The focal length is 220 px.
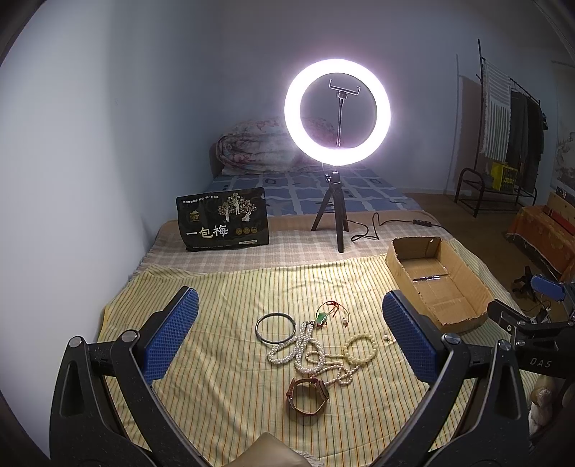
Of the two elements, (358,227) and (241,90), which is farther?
(241,90)

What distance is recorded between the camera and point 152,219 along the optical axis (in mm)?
595

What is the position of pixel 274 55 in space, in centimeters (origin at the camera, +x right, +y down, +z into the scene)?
(-10.0, -124.1, 125.4)

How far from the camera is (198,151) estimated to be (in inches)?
38.97

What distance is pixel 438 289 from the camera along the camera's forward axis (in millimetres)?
400

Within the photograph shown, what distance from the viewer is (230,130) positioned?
113.9 cm

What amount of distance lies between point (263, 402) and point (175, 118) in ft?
3.017

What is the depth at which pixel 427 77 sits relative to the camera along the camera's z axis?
136.2 centimetres

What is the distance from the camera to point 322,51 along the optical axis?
4.161 feet

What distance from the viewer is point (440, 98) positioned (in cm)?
145.4

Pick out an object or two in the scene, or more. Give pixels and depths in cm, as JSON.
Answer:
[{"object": "striped bed cover", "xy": [223, 359], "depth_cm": 29.6}]

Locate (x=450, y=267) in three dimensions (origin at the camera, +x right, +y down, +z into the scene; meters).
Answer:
(0.395, 0.099, 0.428)

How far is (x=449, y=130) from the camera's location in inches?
63.04

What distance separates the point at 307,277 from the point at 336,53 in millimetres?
1691

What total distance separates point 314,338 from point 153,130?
0.725 meters

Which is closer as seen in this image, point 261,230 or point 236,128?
point 261,230

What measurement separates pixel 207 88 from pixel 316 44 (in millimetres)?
903

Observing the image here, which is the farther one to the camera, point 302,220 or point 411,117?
point 411,117
